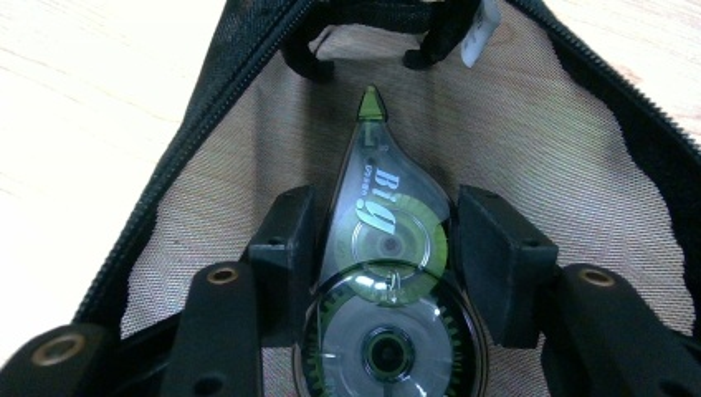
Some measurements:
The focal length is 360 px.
**Depth-wise, which is further back, point (386, 42) or point (362, 159)?**
point (386, 42)

**Is point (364, 186) located more distant from the camera compared to point (553, 224)?**
no

**Now find how far point (657, 215) is from point (386, 42).**
0.124 m

**please estimate depth for point (124, 164)**
0.147 m

**Please report the distance between the lens and point (584, 167).**
0.137 m

**what is distance of point (657, 215) to the camera**
0.132 m

